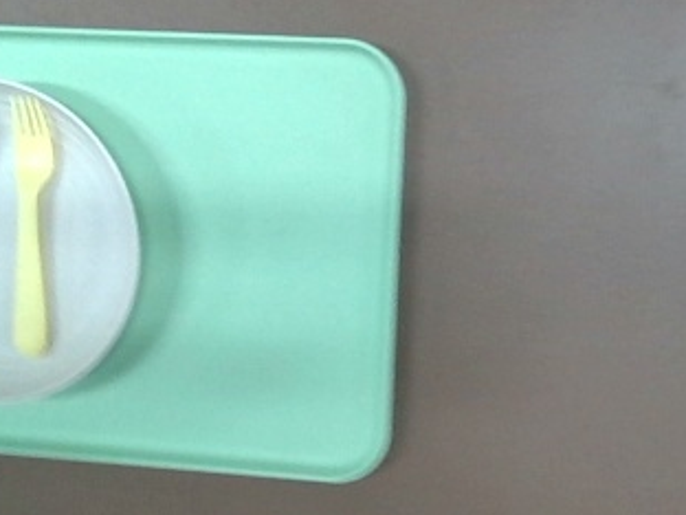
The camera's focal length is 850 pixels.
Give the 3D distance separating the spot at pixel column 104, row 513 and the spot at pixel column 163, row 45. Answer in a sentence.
The straight-line distance between the spot at pixel column 104, row 513 and the spot at pixel column 163, row 45 is 0.302 m.
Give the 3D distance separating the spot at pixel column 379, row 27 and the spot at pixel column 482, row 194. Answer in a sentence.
The straight-line distance between the spot at pixel column 379, row 27 and the spot at pixel column 482, row 194 is 0.114 m.
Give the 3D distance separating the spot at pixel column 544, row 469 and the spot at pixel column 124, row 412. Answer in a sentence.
The straight-line distance between the spot at pixel column 544, row 469 and the spot at pixel column 124, row 412 is 0.266 m.
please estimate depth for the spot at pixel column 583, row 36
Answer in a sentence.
From where the picture was taken, the spot at pixel column 583, row 36 is about 0.475 m away.
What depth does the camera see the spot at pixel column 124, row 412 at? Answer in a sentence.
From the viewpoint of this photo, the spot at pixel column 124, row 412 is 0.554 m away.
